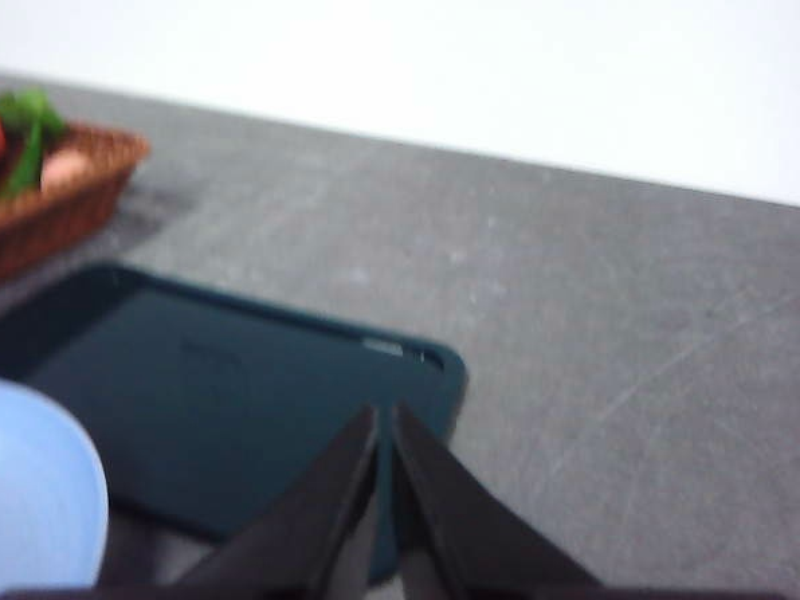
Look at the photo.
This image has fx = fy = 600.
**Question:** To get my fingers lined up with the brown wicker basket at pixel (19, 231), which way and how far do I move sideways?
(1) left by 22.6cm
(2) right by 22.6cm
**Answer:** 1

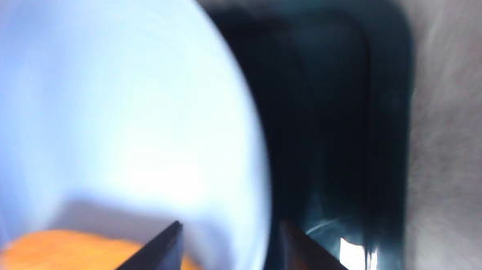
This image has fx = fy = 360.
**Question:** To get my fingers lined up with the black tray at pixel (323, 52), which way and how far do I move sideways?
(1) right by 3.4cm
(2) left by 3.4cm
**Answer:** 1

